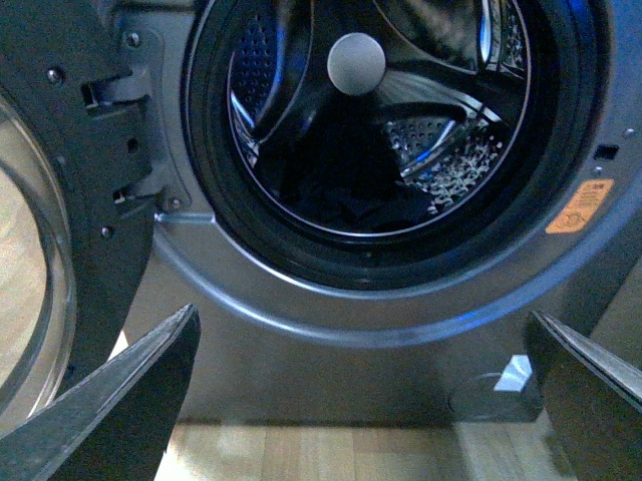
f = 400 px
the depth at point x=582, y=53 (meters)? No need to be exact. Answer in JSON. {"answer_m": 0.35}
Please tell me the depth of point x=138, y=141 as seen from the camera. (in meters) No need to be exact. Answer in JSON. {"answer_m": 0.34}
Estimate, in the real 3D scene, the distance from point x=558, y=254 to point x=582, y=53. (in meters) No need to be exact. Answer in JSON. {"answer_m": 0.20}
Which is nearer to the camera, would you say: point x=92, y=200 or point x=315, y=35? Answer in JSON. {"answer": "point x=92, y=200"}
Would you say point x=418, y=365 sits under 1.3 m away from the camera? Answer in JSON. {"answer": true}
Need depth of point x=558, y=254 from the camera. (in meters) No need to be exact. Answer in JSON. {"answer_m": 0.43}
